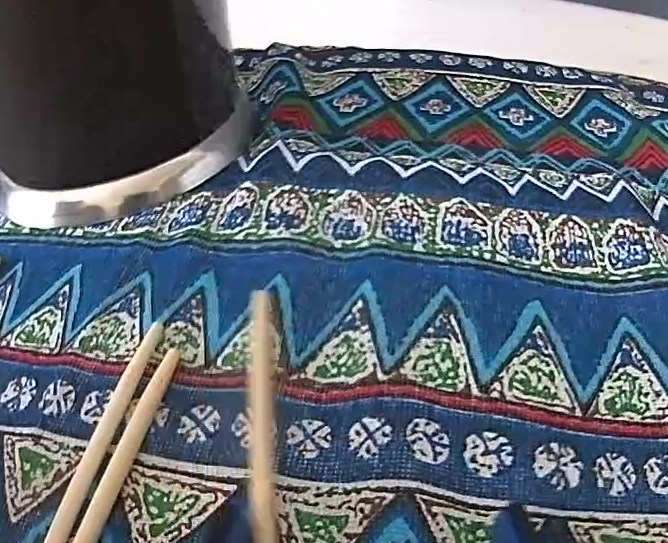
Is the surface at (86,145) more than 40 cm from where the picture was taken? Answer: No.
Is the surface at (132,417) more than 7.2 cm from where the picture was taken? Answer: Yes.
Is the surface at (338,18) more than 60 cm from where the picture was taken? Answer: No.
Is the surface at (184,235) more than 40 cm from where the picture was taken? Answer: No.
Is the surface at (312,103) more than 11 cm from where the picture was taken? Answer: Yes.
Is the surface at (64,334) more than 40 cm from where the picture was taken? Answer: No.
